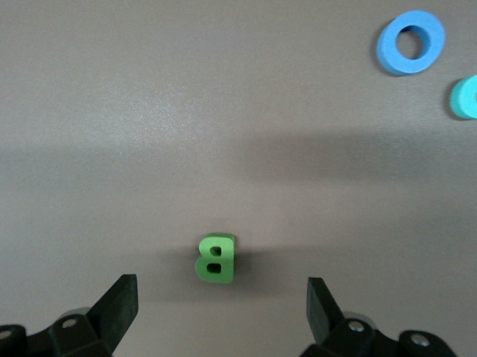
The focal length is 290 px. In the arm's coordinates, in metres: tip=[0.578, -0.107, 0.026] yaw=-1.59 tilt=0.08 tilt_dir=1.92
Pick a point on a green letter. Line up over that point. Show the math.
Green letter: at (214, 265)
Going straight down, the gripper lands at: (227, 273)
Error right in the picture ≈ -0.010 m
Error up in the picture ≈ 0.003 m
Picture right, in the arm's axes = (cos(yaw), sin(yaw)) = (cos(-1.59), sin(-1.59)) = (-0.019, -1.000)
Picture up, in the arm's axes = (-sin(yaw), cos(yaw)) = (1.000, -0.019)
Move = error right * picture right + error up * picture up = -0.010 * (-0.019, -1.000) + 0.003 * (1.000, -0.019) = (0.003, 0.010) m
Target = tip + move = (0.578, -0.107) + (0.003, 0.010) = (0.581, -0.097) m
Distance to move = sqrt(0.003^2 + 0.010^2) = 0.010 m
Lined up before the move (within 0.02 m)? 0.010 < 0.02, so yes
